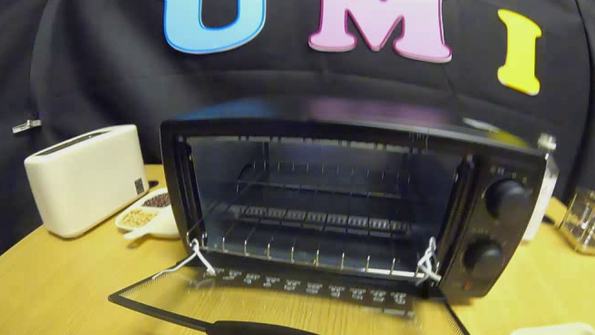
1. Please give distance of the black toaster oven near (502,202) from the white toaster near (85,177).
Roughly 53.1 cm in a straight line.
2. Which one is more distant from the lens: the black toaster oven near (502,202) or the white toaster near (85,177)?
Looks like the white toaster.
3. The surface at (112,121) and the surface at (107,311): which one is nearer to the camera?
I'd say the surface at (107,311).
4. Need depth of the surface at (225,246) from the camera.
30.4 cm.
5. From where the camera is, is the surface at (508,96) the more distant one compared to the surface at (519,222)?
Yes
6. i need the depth for the surface at (160,266)
The depth is 32.4 cm.
7. Let me know the depth of the surface at (414,48).
I'd say 65.7 cm.
